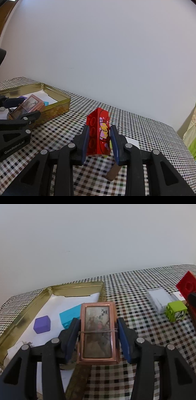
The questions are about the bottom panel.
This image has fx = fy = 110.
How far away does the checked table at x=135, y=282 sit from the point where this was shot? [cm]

36.6

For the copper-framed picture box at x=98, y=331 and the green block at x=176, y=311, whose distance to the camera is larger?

green block

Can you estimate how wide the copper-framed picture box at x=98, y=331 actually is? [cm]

3.6

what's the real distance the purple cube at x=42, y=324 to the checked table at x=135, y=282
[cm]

32.2

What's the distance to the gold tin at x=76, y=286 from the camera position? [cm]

32.0

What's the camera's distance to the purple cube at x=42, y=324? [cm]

21.6

